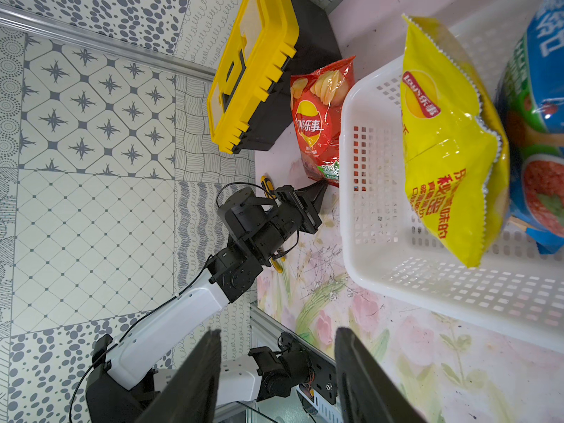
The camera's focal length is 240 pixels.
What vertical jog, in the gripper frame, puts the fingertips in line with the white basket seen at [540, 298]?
Down: 0.080 metres
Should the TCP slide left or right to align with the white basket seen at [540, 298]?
Right
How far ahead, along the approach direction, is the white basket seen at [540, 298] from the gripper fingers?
0.099 metres
